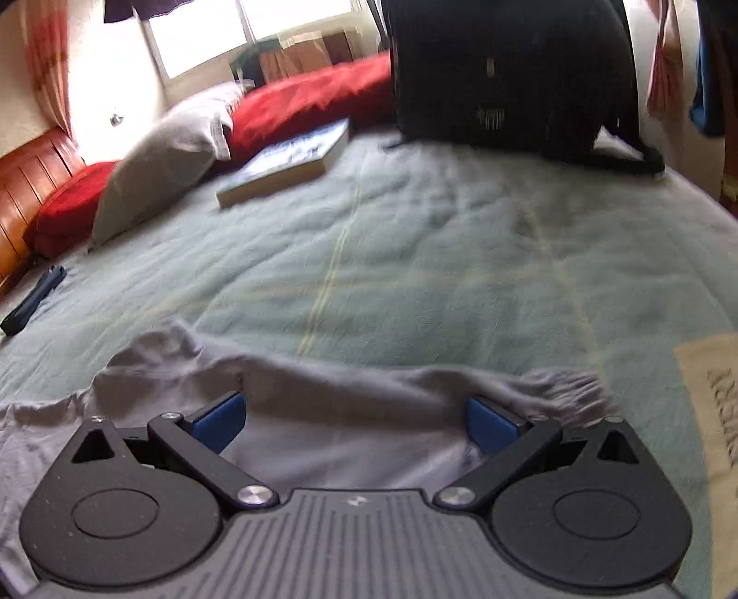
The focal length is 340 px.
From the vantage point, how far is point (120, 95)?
4.940 ft

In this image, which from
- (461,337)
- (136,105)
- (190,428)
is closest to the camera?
(190,428)

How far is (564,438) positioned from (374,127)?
2.146 feet

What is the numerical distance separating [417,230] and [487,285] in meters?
0.087

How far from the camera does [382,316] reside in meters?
0.195

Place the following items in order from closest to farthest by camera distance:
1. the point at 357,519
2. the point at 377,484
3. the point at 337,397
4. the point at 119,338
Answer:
the point at 357,519 < the point at 377,484 < the point at 337,397 < the point at 119,338

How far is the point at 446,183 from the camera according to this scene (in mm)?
324

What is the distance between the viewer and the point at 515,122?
0.349m

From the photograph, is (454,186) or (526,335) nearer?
(526,335)

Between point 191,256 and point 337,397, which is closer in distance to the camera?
point 337,397

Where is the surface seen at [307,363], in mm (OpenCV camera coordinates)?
(-24, 22, 161)

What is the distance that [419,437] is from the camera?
130 mm

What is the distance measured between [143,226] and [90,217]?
41.5 cm

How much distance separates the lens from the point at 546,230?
22.8cm

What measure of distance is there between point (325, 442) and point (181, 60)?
114.24 inches

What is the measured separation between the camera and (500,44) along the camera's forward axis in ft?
0.997

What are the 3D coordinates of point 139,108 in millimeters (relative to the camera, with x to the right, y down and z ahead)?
(-1530, -1464, 1716)

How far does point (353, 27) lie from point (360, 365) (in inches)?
76.53

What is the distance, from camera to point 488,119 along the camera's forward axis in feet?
1.222

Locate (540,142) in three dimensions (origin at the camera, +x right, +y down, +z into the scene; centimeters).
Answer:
(22.6, -21.6, 34.1)

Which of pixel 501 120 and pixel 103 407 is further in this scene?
pixel 501 120

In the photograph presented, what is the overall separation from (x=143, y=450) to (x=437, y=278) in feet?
0.606

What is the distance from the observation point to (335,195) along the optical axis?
0.354 metres
